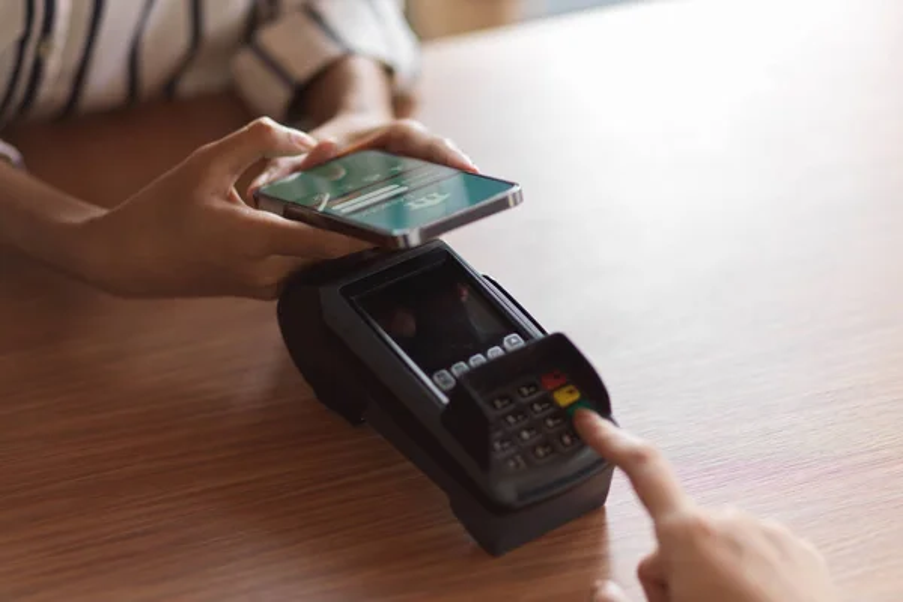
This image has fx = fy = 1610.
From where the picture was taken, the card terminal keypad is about 0.80 metres away.
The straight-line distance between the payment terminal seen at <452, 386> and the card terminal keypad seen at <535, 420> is 0.05 metres.
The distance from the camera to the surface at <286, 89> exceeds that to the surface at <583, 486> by 0.42 metres.
